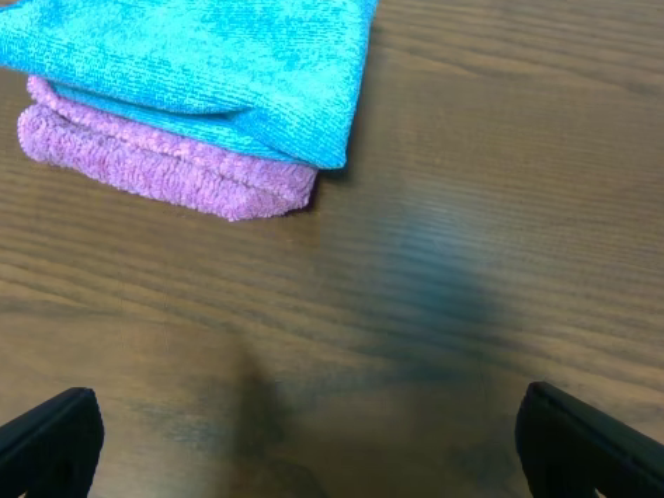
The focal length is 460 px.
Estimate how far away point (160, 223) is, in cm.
22.3
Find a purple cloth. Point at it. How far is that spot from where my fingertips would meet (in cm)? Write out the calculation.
Where the fingertips would meet: pixel (296, 407), depth ≈ 9.5 cm
Purple cloth: pixel (155, 163), depth ≈ 21.5 cm
Ahead = object depth − fingertip depth = 21.5 − 9.5 = 12.0 cm
Right of the fingertips ≈ -6.8 cm
Down from the fingertips ≈ -7.3 cm
Total distance = √(ahead² + right² + down²) = √(12.0² + (-6.8)² + (-7.3)²) = 15.6 cm
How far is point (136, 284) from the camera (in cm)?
20.6
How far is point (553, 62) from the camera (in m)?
0.28
